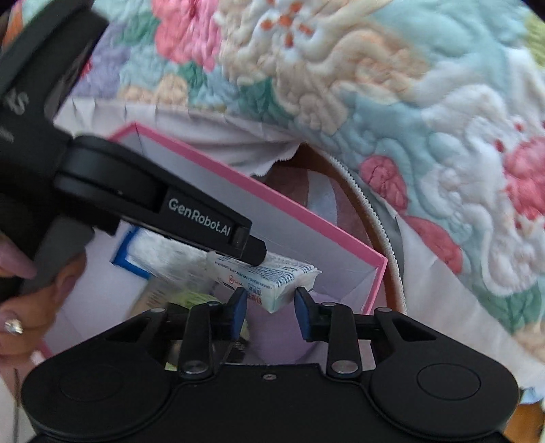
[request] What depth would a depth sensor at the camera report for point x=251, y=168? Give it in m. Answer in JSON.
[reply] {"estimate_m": 0.289}
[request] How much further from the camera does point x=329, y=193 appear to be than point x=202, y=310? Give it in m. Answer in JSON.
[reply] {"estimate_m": 0.161}
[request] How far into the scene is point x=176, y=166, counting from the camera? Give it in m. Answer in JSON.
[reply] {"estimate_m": 0.237}
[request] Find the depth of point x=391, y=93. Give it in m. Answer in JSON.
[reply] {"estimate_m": 0.104}
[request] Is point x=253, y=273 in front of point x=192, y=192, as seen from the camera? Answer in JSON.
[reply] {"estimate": false}
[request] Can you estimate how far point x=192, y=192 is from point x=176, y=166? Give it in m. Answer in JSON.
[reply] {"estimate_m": 0.175}
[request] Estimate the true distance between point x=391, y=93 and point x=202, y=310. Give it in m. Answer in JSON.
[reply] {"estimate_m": 0.134}
